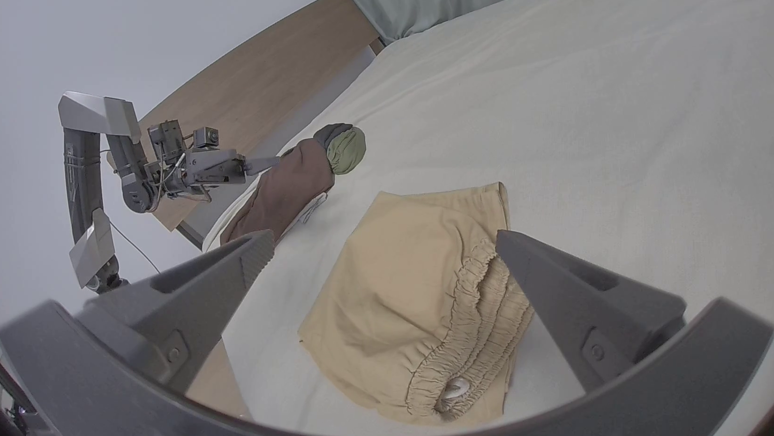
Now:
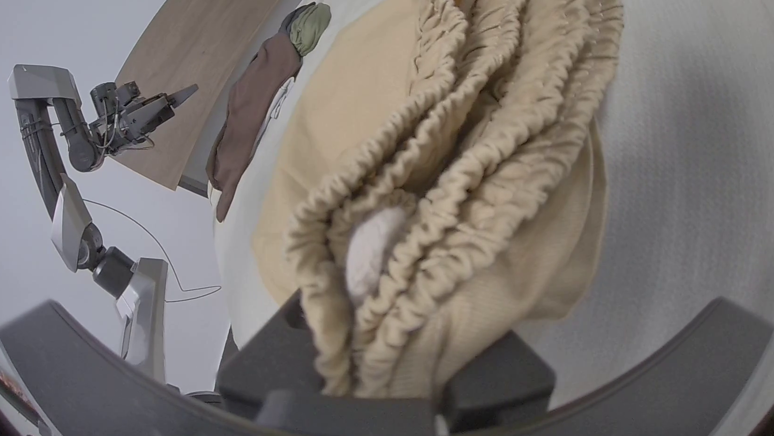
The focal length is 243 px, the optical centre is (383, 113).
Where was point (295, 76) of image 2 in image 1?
[326, 193]
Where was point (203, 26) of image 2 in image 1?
[243, 95]
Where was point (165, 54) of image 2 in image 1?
[202, 108]
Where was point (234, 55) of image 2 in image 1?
[263, 129]
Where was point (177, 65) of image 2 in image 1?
[210, 121]
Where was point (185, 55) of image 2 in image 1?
[220, 116]
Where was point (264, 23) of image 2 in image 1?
[296, 108]
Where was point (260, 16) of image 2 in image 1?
[295, 102]
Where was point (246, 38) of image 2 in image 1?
[277, 118]
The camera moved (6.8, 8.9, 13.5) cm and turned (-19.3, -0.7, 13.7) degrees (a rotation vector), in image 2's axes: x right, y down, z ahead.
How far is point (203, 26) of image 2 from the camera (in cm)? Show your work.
In image 1: (243, 95)
Lens distortion: too large to triangulate
Estimated depth ≈ 78.9 cm
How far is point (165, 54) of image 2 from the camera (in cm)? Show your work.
In image 1: (202, 108)
Lens distortion: too large to triangulate
Estimated depth ≈ 70.3 cm
